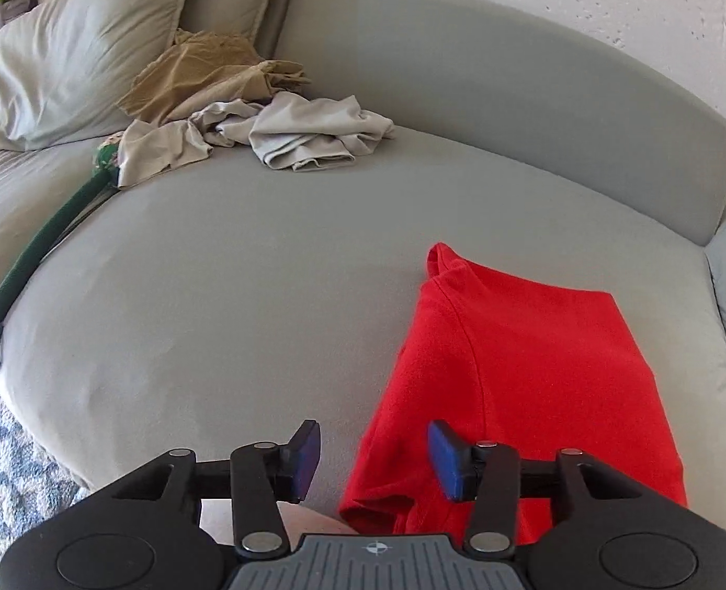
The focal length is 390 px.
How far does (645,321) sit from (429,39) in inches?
20.22

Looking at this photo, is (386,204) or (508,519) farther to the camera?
(386,204)

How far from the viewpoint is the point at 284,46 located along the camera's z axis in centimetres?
57.9

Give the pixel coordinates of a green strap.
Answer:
[44,250]

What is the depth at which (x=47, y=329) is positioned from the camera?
22.0 centimetres

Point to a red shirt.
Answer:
[521, 370]

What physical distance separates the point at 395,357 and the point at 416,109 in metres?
0.465

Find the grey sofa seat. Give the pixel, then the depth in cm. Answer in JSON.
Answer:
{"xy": [216, 292], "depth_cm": 26.6}

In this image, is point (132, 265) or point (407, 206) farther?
point (407, 206)

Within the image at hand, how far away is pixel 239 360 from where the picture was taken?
0.741 ft

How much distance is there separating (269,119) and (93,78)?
1.190 ft

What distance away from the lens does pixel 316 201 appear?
1.214 ft

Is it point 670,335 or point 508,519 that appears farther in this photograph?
point 670,335

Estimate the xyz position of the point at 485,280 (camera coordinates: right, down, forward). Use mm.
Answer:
(92, -12, 280)

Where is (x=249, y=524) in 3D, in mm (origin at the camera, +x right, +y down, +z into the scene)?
(-21, 41, 59)

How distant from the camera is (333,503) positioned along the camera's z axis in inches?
6.76

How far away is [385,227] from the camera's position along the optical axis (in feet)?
1.150

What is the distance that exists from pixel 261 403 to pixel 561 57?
62.2 cm

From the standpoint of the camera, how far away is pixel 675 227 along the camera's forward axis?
478mm

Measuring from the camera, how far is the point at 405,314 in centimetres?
27.6
